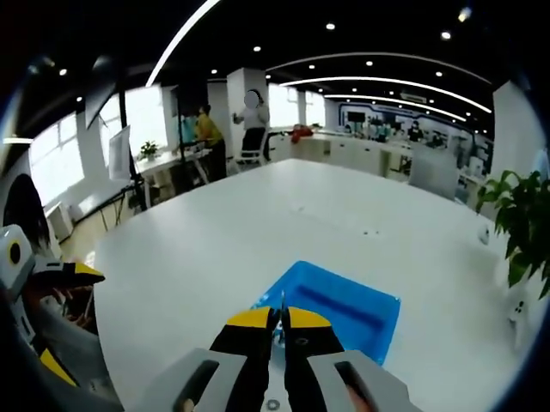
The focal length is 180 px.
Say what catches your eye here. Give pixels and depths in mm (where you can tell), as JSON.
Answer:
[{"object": "potted plant", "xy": [516, 214]}, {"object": "container", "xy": [344, 311], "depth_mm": 234}]

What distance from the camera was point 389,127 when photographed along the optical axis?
384.9 centimetres

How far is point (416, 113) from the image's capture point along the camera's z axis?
3487 millimetres

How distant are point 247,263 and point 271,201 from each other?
28.3cm

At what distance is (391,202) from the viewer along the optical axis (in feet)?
1.842

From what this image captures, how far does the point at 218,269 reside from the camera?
1.081 ft

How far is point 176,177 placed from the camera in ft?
7.555

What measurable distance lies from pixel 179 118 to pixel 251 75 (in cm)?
251.3

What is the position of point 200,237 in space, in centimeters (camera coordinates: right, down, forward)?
(-19.1, 4.8, 42.3)

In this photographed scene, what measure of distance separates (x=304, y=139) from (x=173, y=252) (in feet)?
9.378

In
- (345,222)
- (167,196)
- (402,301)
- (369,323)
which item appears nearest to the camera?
(369,323)

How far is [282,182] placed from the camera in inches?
29.20

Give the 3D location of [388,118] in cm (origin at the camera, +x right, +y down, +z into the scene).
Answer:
(320.4, -286.1, 392.6)

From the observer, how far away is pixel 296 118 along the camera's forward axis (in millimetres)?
5318

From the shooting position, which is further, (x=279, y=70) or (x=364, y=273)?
(x=279, y=70)

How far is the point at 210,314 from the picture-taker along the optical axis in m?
0.241

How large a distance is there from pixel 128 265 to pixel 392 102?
253.15 inches
